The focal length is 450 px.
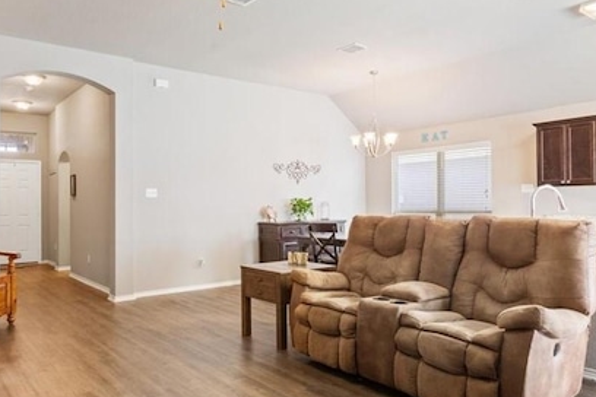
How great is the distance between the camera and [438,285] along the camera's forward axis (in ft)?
10.5

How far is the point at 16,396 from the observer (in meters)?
2.66

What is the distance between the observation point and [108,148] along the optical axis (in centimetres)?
576

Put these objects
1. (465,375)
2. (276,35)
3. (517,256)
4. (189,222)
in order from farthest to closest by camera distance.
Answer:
(189,222) > (276,35) > (517,256) > (465,375)

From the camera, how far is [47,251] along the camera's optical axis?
8.45 meters

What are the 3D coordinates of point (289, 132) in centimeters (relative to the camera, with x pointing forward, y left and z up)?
(761, 17, 111)

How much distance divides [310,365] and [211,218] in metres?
3.56

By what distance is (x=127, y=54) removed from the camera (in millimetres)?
5409

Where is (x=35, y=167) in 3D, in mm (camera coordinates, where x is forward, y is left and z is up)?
(8364, 5185, 622)

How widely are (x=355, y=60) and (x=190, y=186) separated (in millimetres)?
2814

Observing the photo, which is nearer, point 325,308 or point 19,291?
point 325,308

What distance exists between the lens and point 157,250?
231 inches

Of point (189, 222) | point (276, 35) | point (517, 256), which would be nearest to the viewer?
point (517, 256)

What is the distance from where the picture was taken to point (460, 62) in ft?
20.9

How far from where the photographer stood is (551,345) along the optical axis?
2.42 metres

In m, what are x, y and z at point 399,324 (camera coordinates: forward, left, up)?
(2.79, -0.60, -0.77)

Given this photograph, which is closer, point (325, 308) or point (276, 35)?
point (325, 308)

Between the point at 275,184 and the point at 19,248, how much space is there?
17.1ft

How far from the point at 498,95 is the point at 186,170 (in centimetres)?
453

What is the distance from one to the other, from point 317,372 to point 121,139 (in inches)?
152

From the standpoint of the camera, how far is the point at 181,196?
6151 mm

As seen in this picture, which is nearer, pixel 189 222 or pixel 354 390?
pixel 354 390

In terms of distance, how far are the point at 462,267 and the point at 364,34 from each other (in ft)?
9.94
